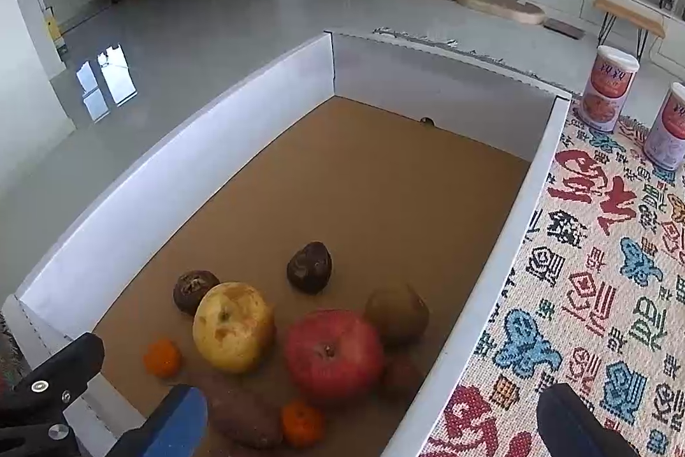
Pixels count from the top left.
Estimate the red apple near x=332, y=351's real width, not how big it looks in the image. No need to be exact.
6 cm.

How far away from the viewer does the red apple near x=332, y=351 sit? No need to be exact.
24 cm.

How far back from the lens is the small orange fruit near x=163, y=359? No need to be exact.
28 cm.

